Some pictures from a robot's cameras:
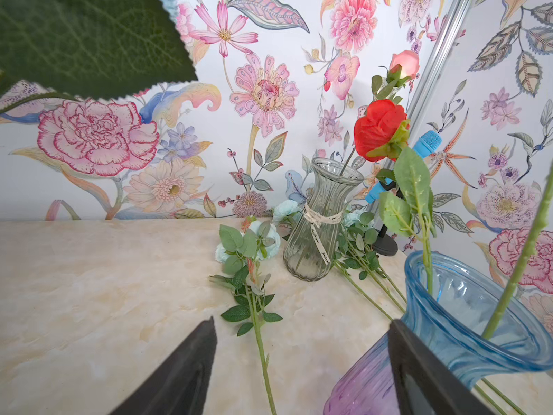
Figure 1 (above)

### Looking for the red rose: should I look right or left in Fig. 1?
Right

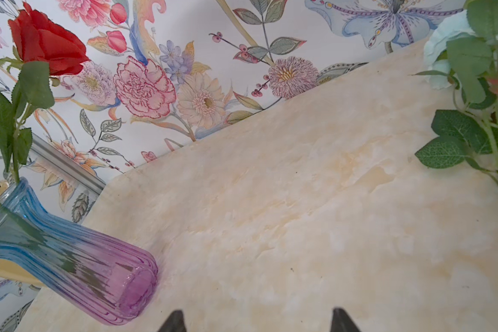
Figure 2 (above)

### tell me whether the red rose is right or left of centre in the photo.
Left

